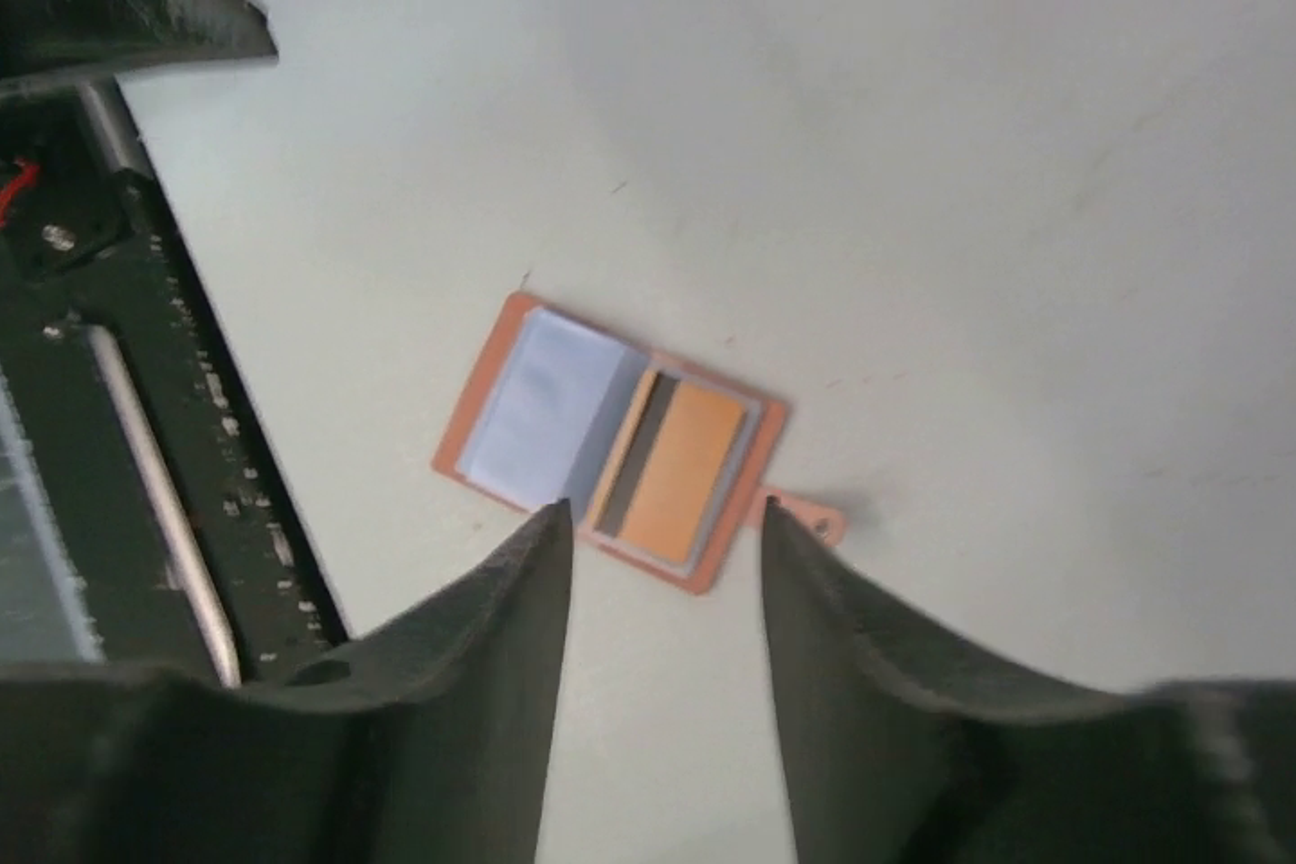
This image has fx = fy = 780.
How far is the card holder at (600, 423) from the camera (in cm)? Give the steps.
Actual size ≈ 20.5 cm
Opposite edges: (471, 377), (835, 541)
Apparent size = sqrt((835 - 471)^2 + (541 - 377)^2) = 399 px
Distance from the camera = focal length * actual size / apparent size = 780 * 20.5 / 399 = 40.1 cm
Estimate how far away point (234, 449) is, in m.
0.427
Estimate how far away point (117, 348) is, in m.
0.444
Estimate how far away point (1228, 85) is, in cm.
38.5
